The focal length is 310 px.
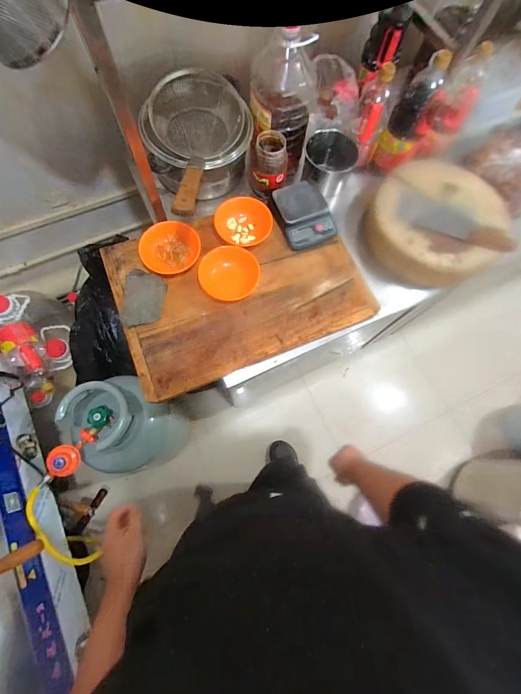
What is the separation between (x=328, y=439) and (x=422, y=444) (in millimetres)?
594

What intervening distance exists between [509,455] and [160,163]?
6.554 ft

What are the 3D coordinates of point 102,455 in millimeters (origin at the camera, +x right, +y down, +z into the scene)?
(-514, 352, 1007)

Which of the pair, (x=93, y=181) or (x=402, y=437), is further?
(x=402, y=437)

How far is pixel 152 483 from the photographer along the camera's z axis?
4.634 ft

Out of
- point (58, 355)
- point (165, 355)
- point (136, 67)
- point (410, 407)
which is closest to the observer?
point (165, 355)

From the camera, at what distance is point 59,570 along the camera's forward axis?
89.7 cm

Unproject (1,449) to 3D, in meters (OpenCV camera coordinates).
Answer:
(-0.734, 0.289, 0.875)

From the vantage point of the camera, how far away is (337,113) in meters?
0.951

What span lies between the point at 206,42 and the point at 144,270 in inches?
29.61

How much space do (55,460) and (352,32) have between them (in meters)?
1.700

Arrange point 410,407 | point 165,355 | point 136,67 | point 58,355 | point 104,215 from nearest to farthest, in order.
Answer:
point 165,355
point 136,67
point 58,355
point 104,215
point 410,407

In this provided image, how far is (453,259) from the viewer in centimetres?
89.0

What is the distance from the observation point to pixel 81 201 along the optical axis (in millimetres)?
1243

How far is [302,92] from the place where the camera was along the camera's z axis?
0.784 meters

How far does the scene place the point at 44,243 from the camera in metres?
1.371

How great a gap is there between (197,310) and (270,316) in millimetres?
189

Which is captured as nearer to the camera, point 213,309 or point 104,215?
point 213,309

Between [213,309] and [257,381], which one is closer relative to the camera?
[213,309]

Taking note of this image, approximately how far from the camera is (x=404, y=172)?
89.4 centimetres

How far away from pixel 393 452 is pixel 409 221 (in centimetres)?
141.3

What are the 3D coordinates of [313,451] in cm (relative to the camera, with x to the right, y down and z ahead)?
(28.8, 56.8, 168.0)

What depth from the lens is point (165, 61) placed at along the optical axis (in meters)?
0.943
